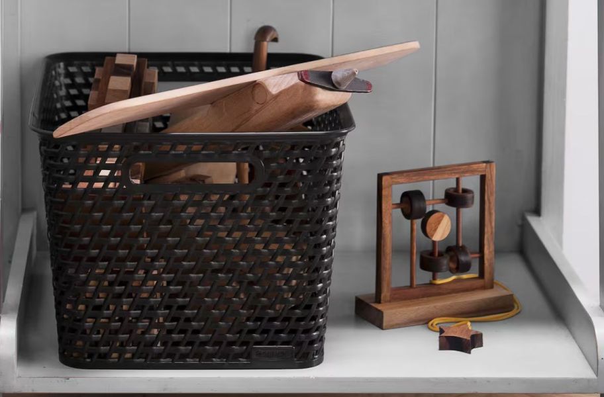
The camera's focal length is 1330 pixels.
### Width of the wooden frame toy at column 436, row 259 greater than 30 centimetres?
No.

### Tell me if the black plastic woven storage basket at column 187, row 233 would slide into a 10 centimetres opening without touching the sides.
No.

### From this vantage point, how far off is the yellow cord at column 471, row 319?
The camera is 123.4 centimetres from the yellow cord at column 471, row 319.

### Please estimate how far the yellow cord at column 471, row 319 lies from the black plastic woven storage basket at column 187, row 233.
About 30.1 centimetres apart.

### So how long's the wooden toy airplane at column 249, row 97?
About 30.6 centimetres.

